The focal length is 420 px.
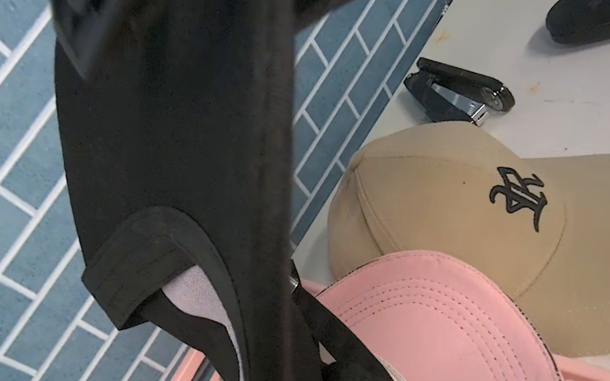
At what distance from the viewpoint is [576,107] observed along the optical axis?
42.6cm

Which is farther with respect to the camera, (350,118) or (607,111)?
(350,118)

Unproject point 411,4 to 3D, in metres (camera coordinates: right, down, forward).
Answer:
(0.138, -0.223, 0.647)

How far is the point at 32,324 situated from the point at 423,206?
0.364m

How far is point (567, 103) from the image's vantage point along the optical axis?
0.435m

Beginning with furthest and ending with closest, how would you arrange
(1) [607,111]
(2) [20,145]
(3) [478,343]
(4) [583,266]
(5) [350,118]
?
(5) [350,118]
(1) [607,111]
(2) [20,145]
(4) [583,266]
(3) [478,343]

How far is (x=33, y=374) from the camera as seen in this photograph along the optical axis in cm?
37.2

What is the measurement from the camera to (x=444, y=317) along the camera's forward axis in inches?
8.86

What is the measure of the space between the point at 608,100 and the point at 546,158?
2.70 inches

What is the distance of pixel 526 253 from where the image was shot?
0.305 meters

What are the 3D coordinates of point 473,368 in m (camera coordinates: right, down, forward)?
(0.088, 0.087, 0.214)

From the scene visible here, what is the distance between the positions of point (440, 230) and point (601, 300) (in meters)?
0.116

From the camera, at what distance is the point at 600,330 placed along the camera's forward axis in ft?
0.926

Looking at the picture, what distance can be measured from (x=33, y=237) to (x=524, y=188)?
1.345ft

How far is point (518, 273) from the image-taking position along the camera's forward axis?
300 mm

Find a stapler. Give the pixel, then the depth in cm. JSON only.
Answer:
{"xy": [457, 95], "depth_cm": 49.9}

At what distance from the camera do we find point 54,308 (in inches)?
15.20

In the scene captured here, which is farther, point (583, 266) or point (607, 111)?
point (607, 111)

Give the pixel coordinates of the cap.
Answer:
(183, 148)
